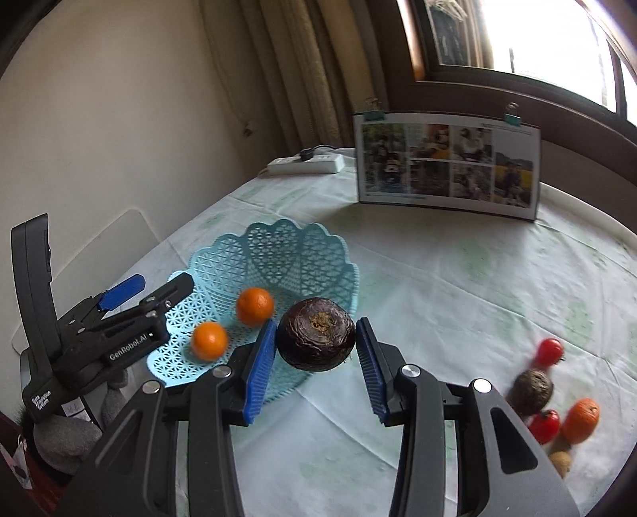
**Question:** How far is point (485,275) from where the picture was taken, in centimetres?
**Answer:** About 22.1 cm.

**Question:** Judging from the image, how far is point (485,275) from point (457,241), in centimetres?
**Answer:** About 6.3 cm.

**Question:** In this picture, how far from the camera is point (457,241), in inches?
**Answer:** About 10.6 in.

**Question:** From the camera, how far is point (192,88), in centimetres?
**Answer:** About 57.4 cm.

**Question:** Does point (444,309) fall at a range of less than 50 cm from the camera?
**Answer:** Yes.

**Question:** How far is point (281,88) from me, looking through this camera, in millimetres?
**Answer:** About 705 mm.

